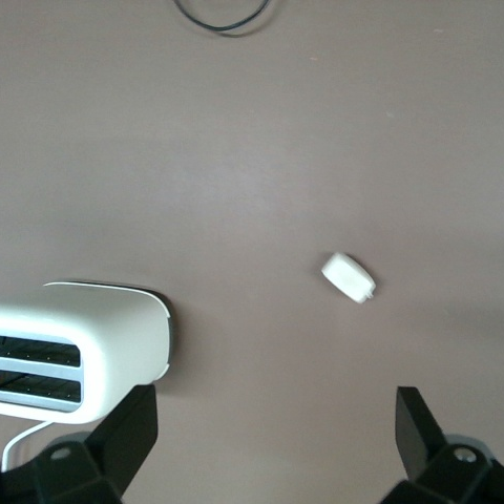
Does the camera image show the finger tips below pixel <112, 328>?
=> Yes.
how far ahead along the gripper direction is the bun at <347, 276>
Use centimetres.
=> 35 cm more.
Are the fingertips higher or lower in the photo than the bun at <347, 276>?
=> In the photo, the fingertips appear lower than the bun at <347, 276>.
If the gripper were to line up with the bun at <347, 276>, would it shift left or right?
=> My answer: right.
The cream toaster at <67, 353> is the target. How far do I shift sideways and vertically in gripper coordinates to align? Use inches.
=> Move 10 in left and 3 in down.
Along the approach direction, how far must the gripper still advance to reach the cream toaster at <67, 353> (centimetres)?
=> About 30 cm.
